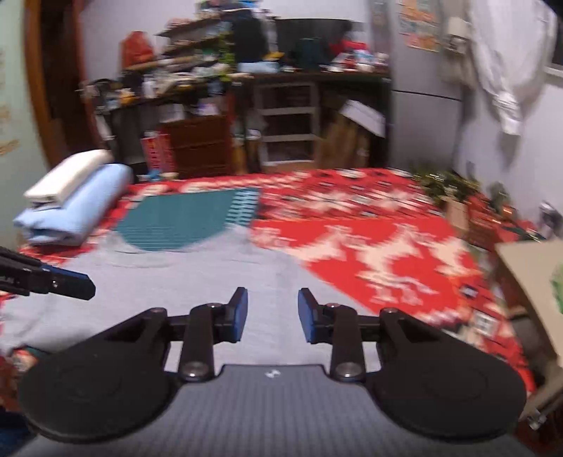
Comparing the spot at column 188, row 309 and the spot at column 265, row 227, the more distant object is the spot at column 265, row 227.
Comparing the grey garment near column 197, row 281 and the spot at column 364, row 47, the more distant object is the spot at column 364, row 47.
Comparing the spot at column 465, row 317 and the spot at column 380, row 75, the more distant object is the spot at column 380, row 75.
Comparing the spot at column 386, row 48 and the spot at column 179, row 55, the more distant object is the spot at column 179, row 55.
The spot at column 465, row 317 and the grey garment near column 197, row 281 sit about 332 mm from each other.
